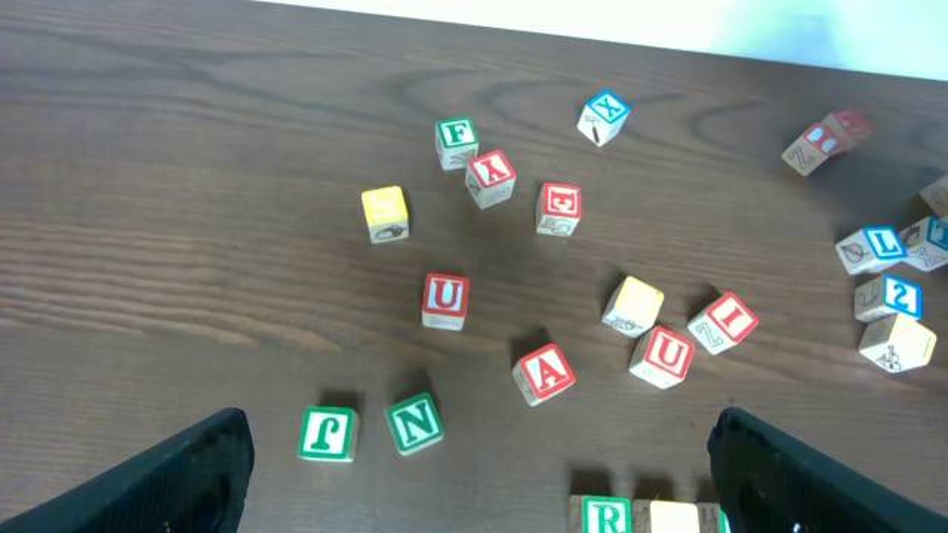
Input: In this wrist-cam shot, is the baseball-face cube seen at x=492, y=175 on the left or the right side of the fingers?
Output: right
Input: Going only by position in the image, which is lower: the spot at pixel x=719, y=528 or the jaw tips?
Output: the spot at pixel x=719, y=528
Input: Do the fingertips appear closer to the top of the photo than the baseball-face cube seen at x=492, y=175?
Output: no
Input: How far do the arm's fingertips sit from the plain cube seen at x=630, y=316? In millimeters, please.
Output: 272
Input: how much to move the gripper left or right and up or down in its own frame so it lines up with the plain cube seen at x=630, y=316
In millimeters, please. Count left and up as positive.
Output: -109, -111
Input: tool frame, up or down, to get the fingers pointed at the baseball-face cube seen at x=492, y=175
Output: down
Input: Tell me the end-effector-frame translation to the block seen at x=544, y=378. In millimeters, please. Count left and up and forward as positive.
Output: -44, -133, 182
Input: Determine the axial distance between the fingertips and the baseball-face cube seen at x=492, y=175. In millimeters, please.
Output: 303
